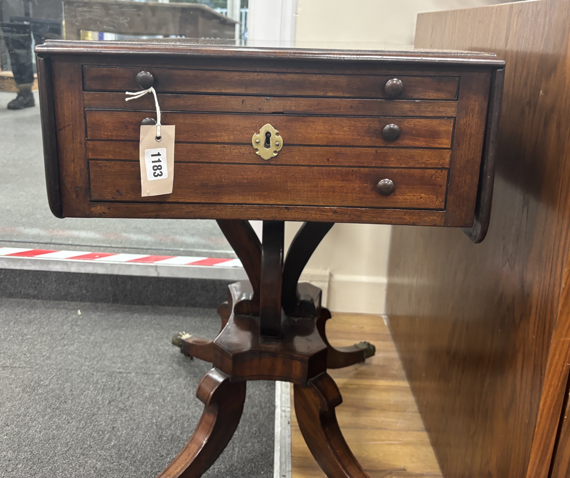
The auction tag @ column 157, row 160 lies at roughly 0.895 m from the camera.
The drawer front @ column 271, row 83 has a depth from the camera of 0.881 m.
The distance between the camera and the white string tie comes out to 0.880 m.
